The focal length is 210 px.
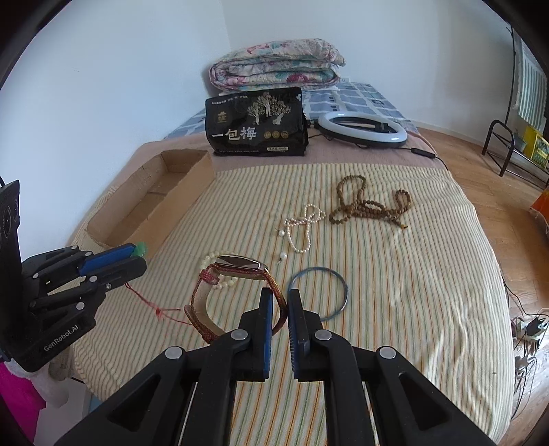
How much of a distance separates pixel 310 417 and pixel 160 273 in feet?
0.90

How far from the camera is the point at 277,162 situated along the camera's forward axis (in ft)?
1.42

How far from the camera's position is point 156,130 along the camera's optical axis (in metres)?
0.71

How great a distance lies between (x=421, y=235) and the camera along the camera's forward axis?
0.26 meters

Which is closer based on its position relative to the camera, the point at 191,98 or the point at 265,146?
the point at 265,146

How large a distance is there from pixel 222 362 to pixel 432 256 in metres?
0.30

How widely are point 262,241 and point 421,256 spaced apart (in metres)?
0.23

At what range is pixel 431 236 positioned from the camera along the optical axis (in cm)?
25.9

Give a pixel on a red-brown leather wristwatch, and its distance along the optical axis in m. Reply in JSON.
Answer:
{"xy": [237, 291], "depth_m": 0.252}

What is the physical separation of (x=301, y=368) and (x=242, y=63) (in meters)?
1.29

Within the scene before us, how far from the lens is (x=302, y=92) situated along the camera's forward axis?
0.93 metres

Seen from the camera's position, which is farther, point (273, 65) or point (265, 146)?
point (273, 65)

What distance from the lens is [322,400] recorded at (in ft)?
0.52

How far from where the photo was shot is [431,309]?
194mm

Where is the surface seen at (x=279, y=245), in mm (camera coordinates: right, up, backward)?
(5, -10, -288)

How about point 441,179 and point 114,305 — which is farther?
point 441,179

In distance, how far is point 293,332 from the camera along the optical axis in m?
0.08

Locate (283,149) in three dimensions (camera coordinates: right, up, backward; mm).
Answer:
(17, 194, -431)
